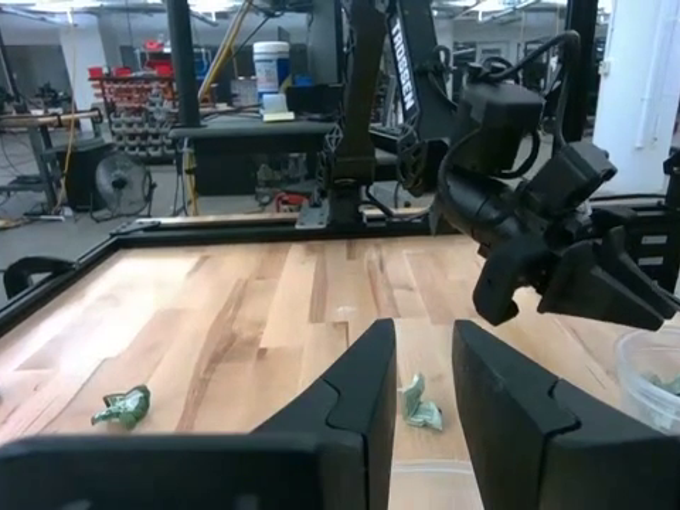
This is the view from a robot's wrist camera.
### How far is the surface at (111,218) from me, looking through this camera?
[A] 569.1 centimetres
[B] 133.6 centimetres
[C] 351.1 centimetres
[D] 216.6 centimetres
C

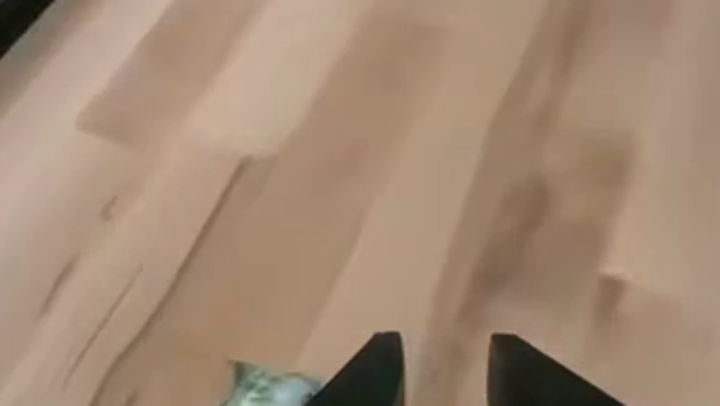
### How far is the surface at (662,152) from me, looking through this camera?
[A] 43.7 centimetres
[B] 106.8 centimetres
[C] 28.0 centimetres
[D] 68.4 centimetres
C

